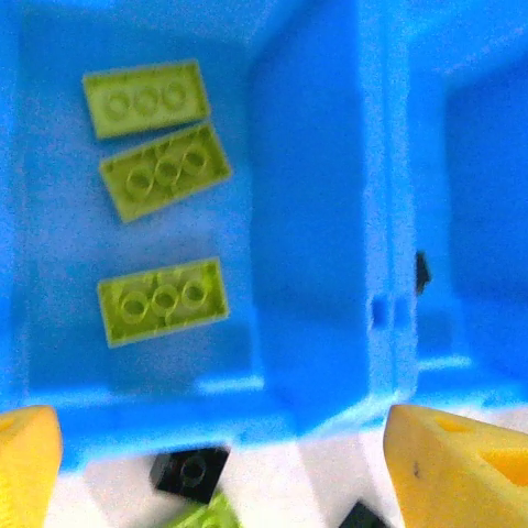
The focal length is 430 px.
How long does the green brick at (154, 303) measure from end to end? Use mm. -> close to 63 millimeters
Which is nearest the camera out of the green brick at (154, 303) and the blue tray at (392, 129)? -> It looks like the blue tray is nearer.
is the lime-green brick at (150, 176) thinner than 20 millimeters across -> No
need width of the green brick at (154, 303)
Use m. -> Around 0.033 meters across.
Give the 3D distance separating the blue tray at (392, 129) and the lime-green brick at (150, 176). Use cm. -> My estimate is 11.8 centimeters.
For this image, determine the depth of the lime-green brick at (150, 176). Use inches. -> Maybe 8.8 inches.
